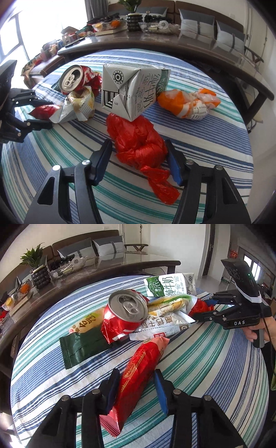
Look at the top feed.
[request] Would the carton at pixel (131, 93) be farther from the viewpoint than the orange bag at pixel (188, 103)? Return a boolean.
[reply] False
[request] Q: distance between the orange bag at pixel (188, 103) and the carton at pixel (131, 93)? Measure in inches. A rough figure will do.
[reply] Roughly 3 in.
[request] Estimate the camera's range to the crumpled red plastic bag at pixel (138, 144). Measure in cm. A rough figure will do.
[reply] That's 10 cm.
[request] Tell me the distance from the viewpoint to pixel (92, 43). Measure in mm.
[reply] Approximately 398 mm.
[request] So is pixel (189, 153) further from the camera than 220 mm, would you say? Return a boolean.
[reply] False
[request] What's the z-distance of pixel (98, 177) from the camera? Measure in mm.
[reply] 66 mm, roughly.
